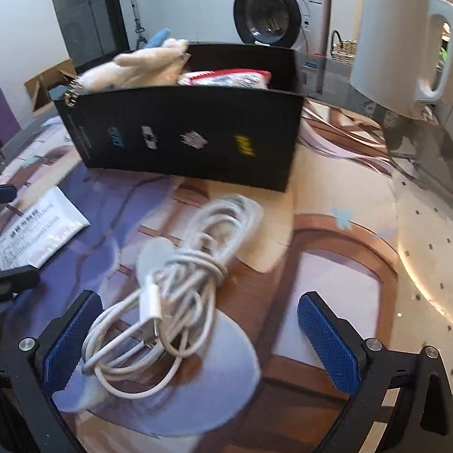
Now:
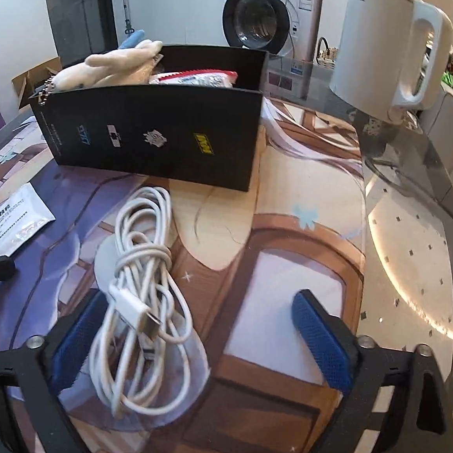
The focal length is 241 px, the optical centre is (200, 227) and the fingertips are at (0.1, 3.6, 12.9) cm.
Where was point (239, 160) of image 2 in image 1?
[279, 161]
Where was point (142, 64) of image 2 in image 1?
[171, 64]
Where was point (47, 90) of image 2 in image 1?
[74, 91]
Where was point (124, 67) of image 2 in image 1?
[153, 67]
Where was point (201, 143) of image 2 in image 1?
[242, 145]
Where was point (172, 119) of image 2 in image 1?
[210, 120]
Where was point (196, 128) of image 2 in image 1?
[235, 129]
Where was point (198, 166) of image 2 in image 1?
[237, 167]
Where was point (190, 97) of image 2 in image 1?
[229, 98]
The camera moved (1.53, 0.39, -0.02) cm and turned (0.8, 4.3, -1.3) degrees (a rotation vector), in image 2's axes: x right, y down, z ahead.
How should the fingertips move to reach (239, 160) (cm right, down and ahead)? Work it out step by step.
In image 1: (279, 161)
Lens distortion: too large to triangulate
Depth by eye ≈ 14.4 cm
Right of the camera ≈ 2.4 cm
Down from the camera ≈ -4.2 cm
Offset = (right, down, depth) - fingertips = (2.4, -4.2, 14.4) - (0.1, 3.6, 12.9) = (2.3, -7.8, 1.5) cm
Would closing now pinch that exact spot? no
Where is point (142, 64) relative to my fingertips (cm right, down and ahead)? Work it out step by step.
In image 1: (171, 64)
Lens distortion: too large to triangulate
Depth by eye ≈ 16.6 cm
Right of the camera ≈ -4.9 cm
Down from the camera ≈ -13.9 cm
Offset = (right, down, depth) - fingertips = (-4.9, -13.9, 16.6) - (0.1, 3.6, 12.9) = (-5.0, -17.5, 3.7) cm
Would closing now pinch that exact spot? no
